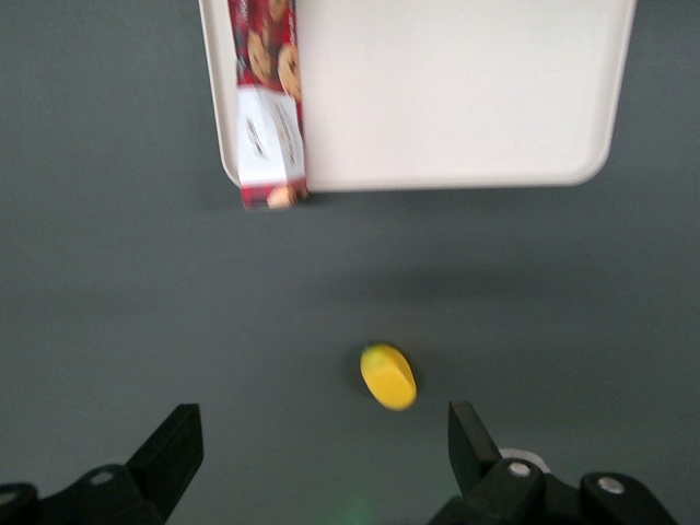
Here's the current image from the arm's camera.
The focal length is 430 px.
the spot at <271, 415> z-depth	52.0cm.
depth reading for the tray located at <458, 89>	38.1cm.
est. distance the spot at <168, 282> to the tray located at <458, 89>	35.2cm.
